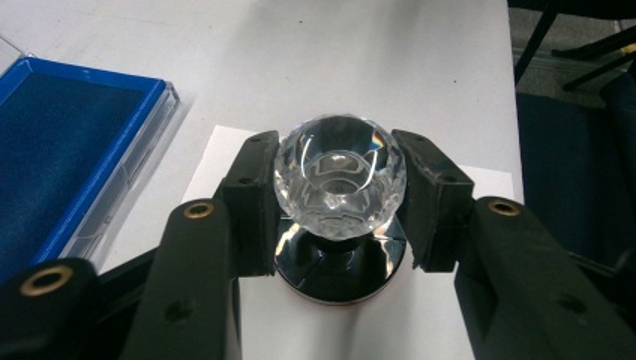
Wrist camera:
How far is it from point (501, 173) over to the small white sheet @ (360, 315)? Reply in plain English. About 93 mm.
Which sits in front relative to the camera, the small white sheet @ (360, 315) or point (621, 66)? Reply in plain English. The nearer one is the small white sheet @ (360, 315).
From this vantage point, how far off is point (501, 173)? Reply in plain English. Point (501, 173) sits about 152 mm away.
Does point (155, 290) appear deeper in the image than point (306, 39)? (Y/N) N.
What distance separates point (600, 71) from point (306, 39)? Reply in plain English. Around 1284 mm, point to point.
Find out if point (50, 173) is farther than 70 mm from the camera
(Y/N) Y.
